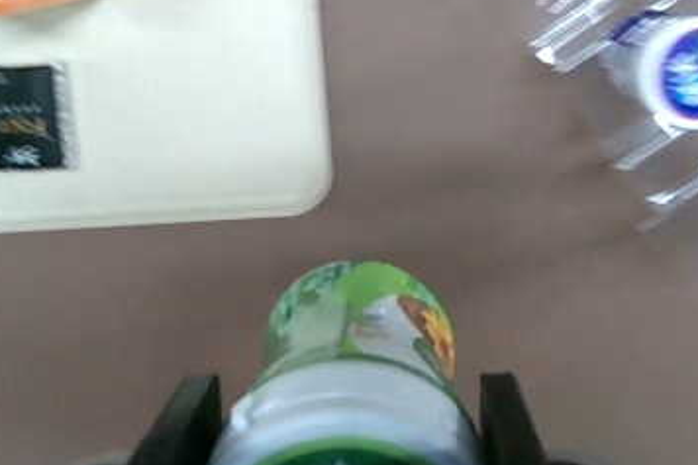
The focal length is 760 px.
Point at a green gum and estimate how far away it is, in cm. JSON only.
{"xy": [346, 458], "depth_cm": 12.2}
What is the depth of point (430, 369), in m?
0.150
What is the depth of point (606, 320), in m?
0.570
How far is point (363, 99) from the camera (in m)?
0.535
